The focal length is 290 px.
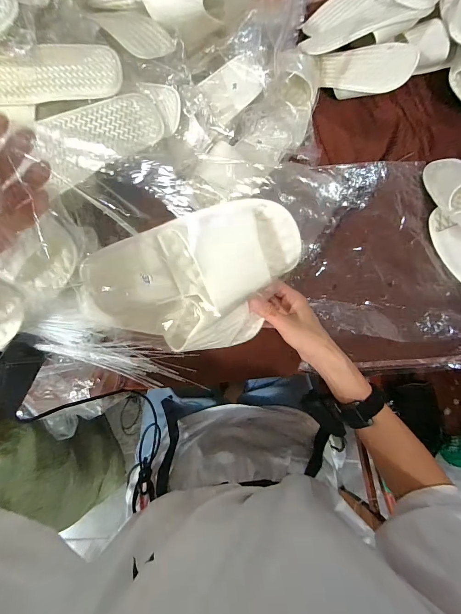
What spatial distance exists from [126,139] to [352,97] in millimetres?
459

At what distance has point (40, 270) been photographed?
424mm

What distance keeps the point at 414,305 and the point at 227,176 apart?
0.376m

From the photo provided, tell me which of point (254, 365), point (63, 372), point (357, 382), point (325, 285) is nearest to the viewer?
point (357, 382)

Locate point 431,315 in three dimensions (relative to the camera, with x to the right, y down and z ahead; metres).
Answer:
(0.320, 0.013, 0.468)

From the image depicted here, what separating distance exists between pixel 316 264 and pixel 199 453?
0.376 metres

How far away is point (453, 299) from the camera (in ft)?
1.555

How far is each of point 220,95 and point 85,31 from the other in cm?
22.3

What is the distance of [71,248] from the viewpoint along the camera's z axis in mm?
431

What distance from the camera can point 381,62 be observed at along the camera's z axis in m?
0.562

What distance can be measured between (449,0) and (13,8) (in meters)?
0.832

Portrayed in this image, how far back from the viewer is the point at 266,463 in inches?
18.98

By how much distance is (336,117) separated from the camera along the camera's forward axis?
1.972 ft

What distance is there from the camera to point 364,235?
51.0 centimetres

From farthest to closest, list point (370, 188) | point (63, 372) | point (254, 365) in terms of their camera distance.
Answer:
point (254, 365) → point (370, 188) → point (63, 372)

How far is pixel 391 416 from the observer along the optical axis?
36.6cm

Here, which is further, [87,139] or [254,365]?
[254,365]

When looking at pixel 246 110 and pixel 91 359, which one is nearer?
pixel 91 359

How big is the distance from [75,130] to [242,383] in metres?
0.576

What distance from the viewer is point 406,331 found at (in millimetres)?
458

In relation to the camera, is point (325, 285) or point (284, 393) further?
point (284, 393)

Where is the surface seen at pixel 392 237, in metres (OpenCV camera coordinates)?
(0.283, -0.122, 0.513)

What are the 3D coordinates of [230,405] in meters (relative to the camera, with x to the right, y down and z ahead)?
(0.001, 0.218, 0.648)
